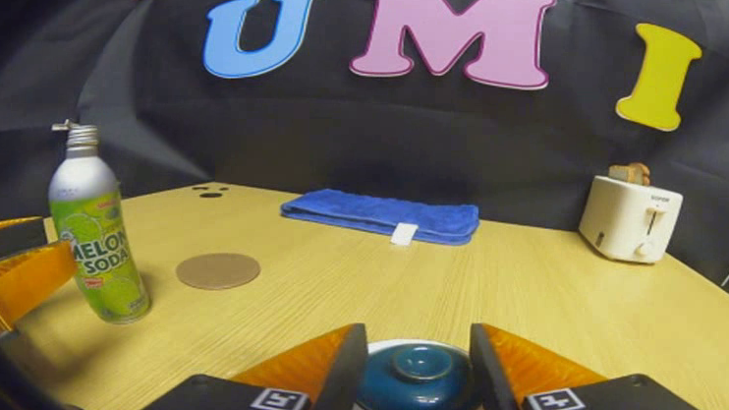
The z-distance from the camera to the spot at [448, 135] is 0.52 meters.
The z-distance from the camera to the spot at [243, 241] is 0.38 meters.
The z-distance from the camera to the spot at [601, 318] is 0.21 meters.
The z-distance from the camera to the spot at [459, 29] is 0.41 meters.
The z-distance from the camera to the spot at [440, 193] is 0.58 meters.
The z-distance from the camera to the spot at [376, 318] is 0.24 meters.
